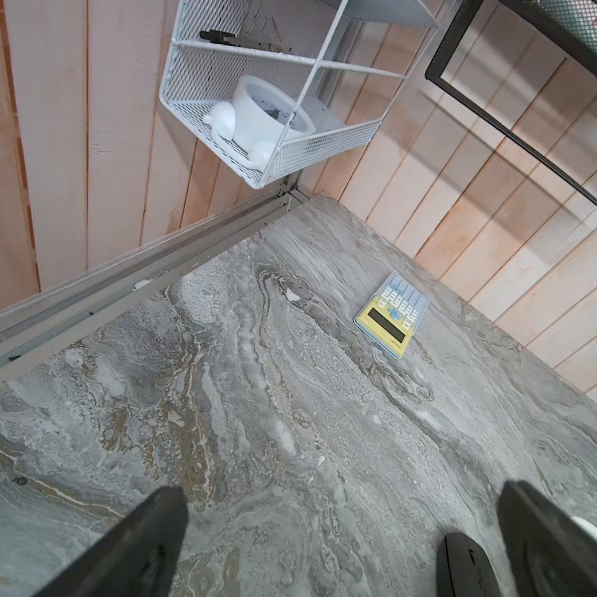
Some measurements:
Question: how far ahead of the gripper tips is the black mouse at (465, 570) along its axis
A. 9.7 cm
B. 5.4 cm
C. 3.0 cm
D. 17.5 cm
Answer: A. 9.7 cm

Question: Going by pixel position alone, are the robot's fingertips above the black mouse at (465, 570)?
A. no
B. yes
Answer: B. yes

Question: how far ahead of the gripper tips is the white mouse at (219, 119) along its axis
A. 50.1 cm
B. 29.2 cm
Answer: B. 29.2 cm

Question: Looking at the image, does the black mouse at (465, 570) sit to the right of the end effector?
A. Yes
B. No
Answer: A. Yes

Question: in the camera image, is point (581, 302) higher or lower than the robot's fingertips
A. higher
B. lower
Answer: A. higher

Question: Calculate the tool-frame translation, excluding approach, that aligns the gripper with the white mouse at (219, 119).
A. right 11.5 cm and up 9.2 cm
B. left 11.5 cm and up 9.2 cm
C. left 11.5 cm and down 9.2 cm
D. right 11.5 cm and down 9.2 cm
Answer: B. left 11.5 cm and up 9.2 cm

